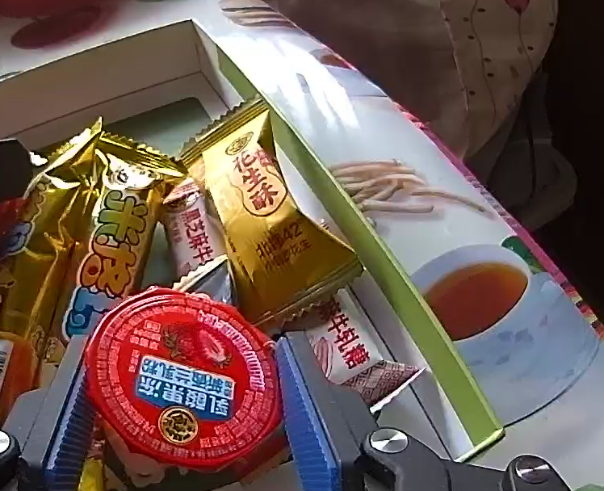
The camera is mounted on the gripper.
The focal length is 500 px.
Between the spot at (85, 221) and the spot at (222, 279), what's the distance (m)? No need to be exact. Answer: 0.05
Between the spot at (309, 94) and the spot at (500, 466), which is at greater depth? Answer: spot at (309, 94)
Need the farther of the spot at (85, 221) and the spot at (30, 88) from the camera. Answer: spot at (30, 88)
Is the spot at (341, 101) or the spot at (76, 165) the nearer one? Answer: spot at (76, 165)
please estimate depth for the spot at (222, 279)
Report lengths in m. No need to be exact. Answer: 0.14
Now find how far the spot at (500, 466) is from the spot at (309, 94). Report lengths in m. No need to be exact. Answer: 0.20
